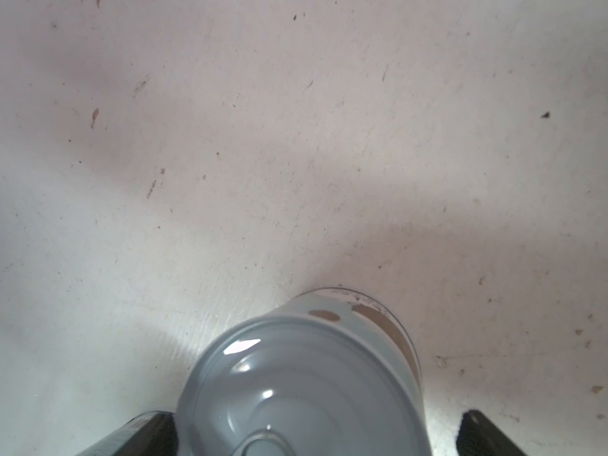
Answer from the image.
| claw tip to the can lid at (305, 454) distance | 0.7 cm. |
